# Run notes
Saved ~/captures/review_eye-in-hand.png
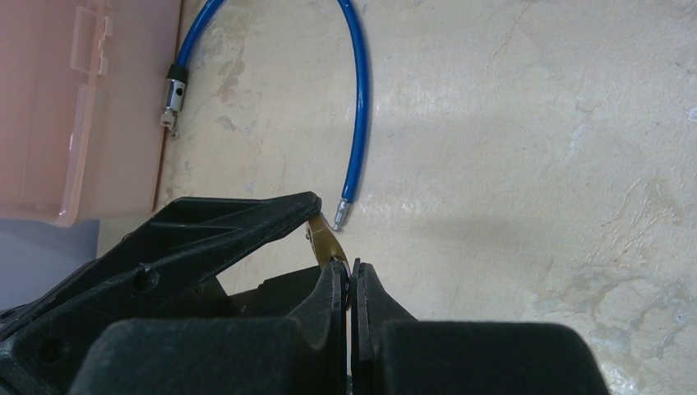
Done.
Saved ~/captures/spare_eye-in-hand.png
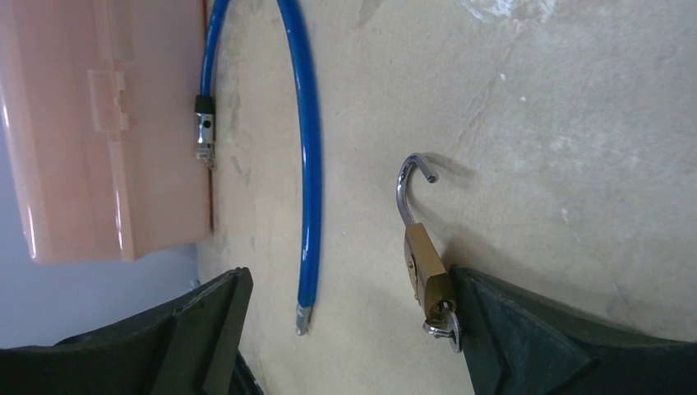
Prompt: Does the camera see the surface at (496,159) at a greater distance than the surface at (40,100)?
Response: no

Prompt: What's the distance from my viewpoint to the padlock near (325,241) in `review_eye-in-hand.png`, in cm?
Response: 16.9 centimeters

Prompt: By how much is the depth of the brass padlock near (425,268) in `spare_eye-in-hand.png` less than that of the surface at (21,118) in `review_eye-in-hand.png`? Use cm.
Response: 22.6 centimeters

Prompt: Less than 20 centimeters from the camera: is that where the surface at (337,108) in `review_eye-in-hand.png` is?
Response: no

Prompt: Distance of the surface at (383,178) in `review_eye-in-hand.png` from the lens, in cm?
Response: 34.4 centimeters

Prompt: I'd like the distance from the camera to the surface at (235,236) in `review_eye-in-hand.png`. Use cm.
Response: 15.5 centimeters

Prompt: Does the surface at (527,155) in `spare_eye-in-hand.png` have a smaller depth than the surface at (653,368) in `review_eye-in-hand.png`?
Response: yes

